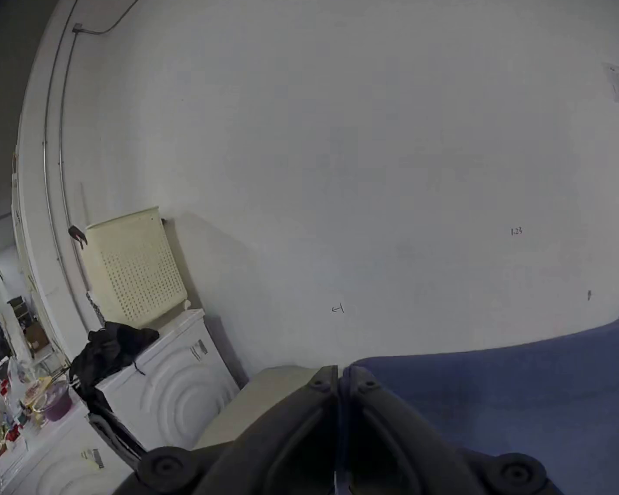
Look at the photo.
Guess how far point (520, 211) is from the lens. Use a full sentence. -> Measured from the camera, point (520, 211) is 55.1 centimetres away.
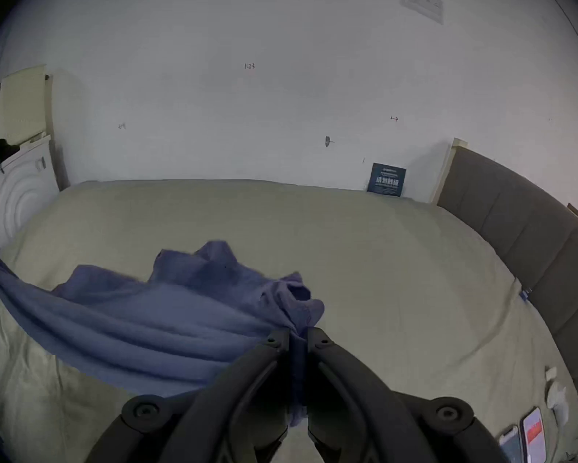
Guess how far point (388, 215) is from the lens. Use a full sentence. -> Measured from the camera, point (388, 215) is 65.6 centimetres away.
